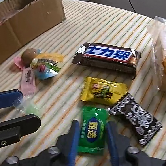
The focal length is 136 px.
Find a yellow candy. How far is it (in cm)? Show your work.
Pixel: (103, 89)
Edge pixels: (82, 88), (125, 96)
Size in the image = sqrt((125 - 82)^2 + (96 - 88)^2) = 44 px
Real size ≈ 4.5 cm
Distance = focal length * real size / size in the image = 136 * 4.5 / 44 = 13.9 cm
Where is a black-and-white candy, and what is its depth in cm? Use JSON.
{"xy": [136, 118], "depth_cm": 11.5}
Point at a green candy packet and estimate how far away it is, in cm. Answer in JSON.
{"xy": [92, 130], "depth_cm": 11.6}
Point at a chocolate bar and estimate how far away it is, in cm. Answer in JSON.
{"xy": [107, 57], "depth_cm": 14.4}
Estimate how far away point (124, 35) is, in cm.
18.9
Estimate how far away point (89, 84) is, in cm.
14.3
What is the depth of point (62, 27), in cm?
21.8
